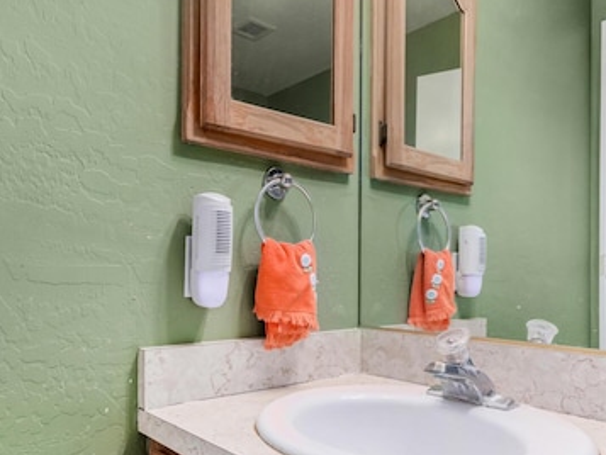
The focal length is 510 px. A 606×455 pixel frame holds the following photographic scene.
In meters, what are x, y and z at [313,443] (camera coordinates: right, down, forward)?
(0.01, 0.27, 0.62)

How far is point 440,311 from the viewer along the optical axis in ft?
3.71

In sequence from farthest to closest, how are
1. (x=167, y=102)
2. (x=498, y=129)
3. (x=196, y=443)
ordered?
1. (x=498, y=129)
2. (x=167, y=102)
3. (x=196, y=443)

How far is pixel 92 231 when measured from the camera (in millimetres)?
829

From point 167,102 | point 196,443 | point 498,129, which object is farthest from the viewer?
point 498,129

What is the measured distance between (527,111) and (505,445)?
2.14 feet

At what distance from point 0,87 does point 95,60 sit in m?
0.17

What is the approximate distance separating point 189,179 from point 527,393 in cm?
73

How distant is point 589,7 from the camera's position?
0.98 metres

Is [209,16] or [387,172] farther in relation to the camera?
[387,172]

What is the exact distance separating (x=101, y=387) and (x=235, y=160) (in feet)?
1.63

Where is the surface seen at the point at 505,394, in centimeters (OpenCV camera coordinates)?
(37, 31, 94)

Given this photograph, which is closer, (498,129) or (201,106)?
(201,106)

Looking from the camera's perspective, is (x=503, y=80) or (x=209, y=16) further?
(x=503, y=80)

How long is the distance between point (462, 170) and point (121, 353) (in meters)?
0.81

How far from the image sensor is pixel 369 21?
4.32ft

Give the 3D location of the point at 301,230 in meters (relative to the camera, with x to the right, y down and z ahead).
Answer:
(-0.01, 0.01, 1.12)

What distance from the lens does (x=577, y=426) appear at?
30.9 inches

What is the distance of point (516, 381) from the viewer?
0.93 metres

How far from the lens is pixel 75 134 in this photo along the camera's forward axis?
0.83 meters

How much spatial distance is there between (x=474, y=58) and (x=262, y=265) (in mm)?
656

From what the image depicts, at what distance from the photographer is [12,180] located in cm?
76

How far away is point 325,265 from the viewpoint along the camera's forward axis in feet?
3.82
